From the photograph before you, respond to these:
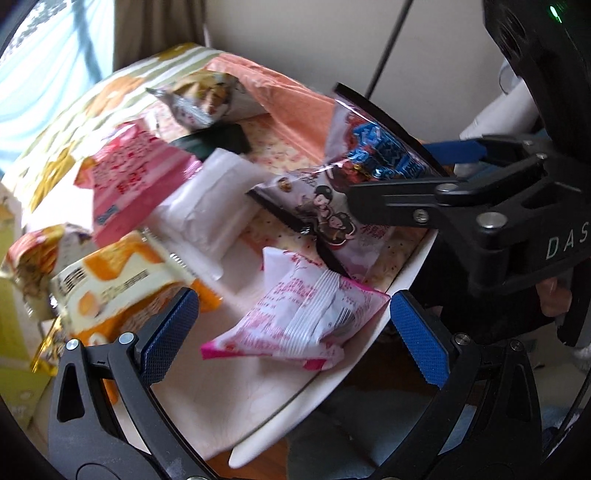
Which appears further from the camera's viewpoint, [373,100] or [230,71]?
[373,100]

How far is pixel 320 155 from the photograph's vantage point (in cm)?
22.7

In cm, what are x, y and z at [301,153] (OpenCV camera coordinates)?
(0.6, -7.8, 23.6)

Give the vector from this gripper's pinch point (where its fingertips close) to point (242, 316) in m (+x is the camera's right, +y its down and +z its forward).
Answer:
(-0.040, 0.033, 0.029)

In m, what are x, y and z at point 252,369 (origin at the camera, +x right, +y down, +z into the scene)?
(-0.030, 0.100, 0.135)

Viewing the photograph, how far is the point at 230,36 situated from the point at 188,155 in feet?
3.54

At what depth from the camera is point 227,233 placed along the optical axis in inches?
6.94

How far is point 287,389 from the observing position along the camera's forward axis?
0.13m

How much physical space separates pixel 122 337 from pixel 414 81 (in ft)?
2.33

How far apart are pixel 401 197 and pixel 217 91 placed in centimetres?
23.2

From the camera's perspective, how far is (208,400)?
0.12 m

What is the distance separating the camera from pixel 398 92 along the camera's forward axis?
1.731ft

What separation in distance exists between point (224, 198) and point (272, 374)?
0.449 ft

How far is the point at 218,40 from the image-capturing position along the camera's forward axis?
0.86m

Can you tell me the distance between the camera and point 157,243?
167 mm

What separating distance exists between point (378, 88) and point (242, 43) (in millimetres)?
701

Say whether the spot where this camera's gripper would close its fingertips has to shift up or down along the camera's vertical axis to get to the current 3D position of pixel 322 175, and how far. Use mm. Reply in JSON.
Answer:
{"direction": "up", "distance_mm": 67}

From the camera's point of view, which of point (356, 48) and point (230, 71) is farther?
point (356, 48)

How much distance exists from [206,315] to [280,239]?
0.09 metres

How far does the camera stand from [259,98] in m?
0.23

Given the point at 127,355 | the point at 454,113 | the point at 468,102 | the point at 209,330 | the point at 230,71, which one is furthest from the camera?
the point at 454,113

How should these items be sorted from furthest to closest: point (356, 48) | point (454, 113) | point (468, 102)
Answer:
point (356, 48) > point (454, 113) > point (468, 102)

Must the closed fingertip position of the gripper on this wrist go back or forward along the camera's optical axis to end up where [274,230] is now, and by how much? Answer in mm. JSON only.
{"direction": "forward", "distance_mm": 64}

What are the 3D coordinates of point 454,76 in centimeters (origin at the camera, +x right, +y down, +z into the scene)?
(39.2, -37.2, 36.9)

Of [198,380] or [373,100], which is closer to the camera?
[198,380]

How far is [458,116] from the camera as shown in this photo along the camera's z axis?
437mm

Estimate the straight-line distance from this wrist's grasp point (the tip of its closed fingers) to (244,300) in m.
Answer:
0.06
